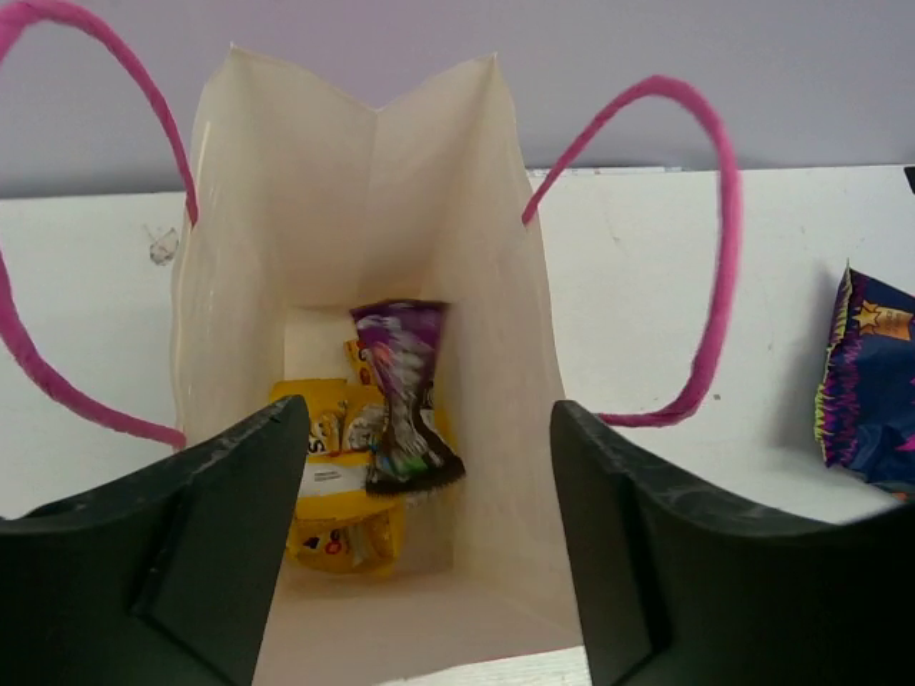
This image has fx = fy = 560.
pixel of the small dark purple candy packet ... 405,393
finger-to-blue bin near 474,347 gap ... can't see any blue bin
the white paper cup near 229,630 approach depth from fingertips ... no white paper cup visible
